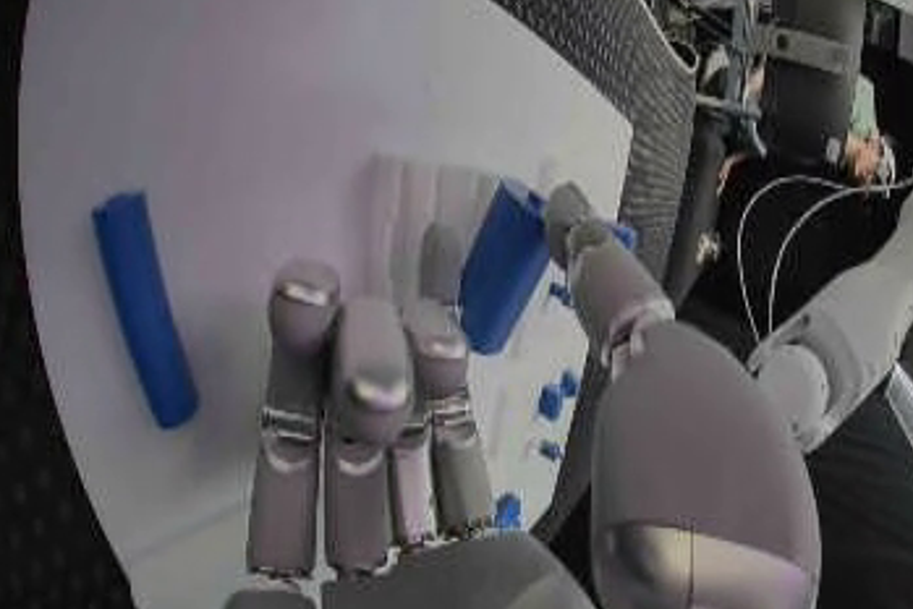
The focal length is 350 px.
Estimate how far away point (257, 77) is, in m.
0.076
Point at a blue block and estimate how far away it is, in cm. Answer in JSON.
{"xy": [506, 265], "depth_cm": 14.7}
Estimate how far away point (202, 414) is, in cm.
8.8
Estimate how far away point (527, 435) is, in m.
0.300
